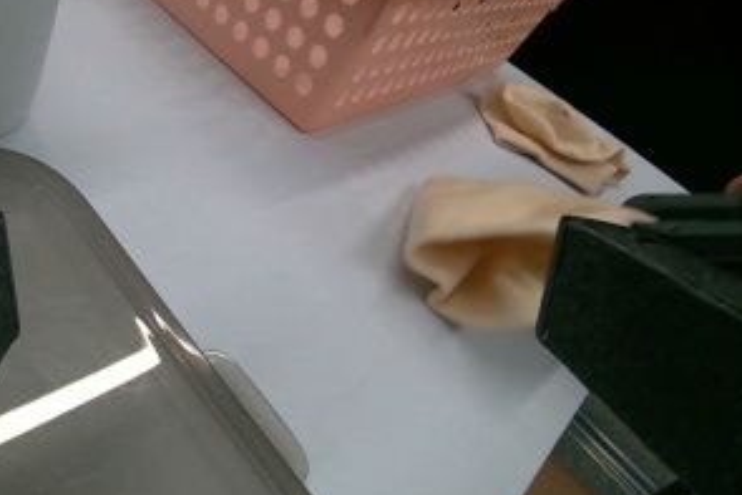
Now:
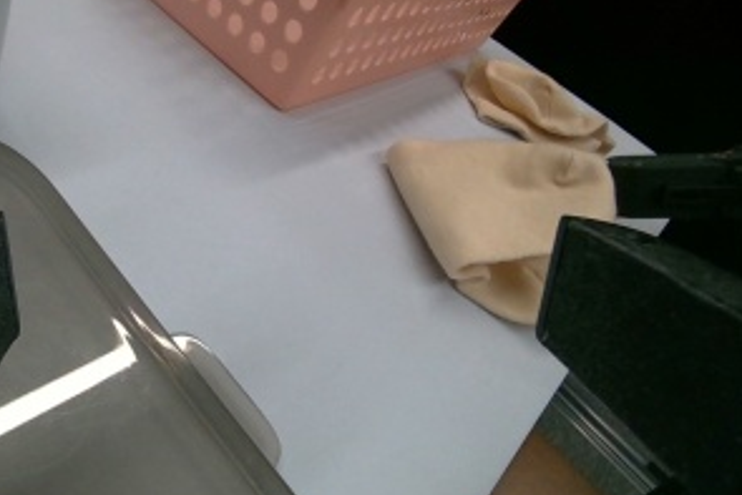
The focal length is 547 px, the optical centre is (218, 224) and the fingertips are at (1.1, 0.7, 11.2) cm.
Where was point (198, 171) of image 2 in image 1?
[223, 189]
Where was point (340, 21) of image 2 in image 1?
[364, 48]
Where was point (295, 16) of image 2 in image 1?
[320, 42]
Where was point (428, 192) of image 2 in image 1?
[447, 217]
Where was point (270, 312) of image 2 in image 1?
[293, 326]
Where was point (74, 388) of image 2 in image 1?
[96, 389]
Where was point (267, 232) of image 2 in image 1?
[290, 250]
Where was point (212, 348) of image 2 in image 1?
[238, 361]
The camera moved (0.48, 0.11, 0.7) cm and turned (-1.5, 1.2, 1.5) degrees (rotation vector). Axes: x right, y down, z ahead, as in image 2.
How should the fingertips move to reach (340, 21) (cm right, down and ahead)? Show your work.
In image 1: (364, 48)
Lens distortion: small
With the camera's turn undone = (364, 48) rotated by (1.5, -1.2, -1.5) degrees = (348, 29)
Shift in x = 348 - 340 = 8 px, too small to triangulate
Depth ≈ 22.8 cm
Right of the camera = (x - centre x) * depth / focal length = (340 - 218) * 22.8 / 547 = 5.1 cm
Down from the camera = (y - centre y) * depth / focal length = (21 - 224) * 22.8 / 547 = -8.5 cm
Offset = (right, down, depth) - fingertips = (5.1, -8.5, 22.8) - (1.1, 0.7, 11.2) = (4.0, -9.2, 11.6) cm
Would closing now pinch that exact spot? no
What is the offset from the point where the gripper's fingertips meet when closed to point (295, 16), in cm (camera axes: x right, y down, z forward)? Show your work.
In image 1: (320, 42)
Lens distortion: small
With the camera's turn undone = (320, 42) rotated by (1.5, -1.2, -1.5) degrees = (304, 24)
Shift in x = 304 - 295 = 9 px, too small to triangulate
Depth ≈ 23.7 cm
Right of the camera = (x - centre x) * depth / focal length = (295 - 218) * 23.7 / 547 = 3.3 cm
Down from the camera = (y - centre y) * depth / focal length = (16 - 224) * 23.7 / 547 = -9.0 cm
Offset = (right, down, depth) - fingertips = (3.3, -9.0, 23.7) - (1.1, 0.7, 11.2) = (2.2, -9.7, 12.5) cm
Would closing now pinch that exact spot? no
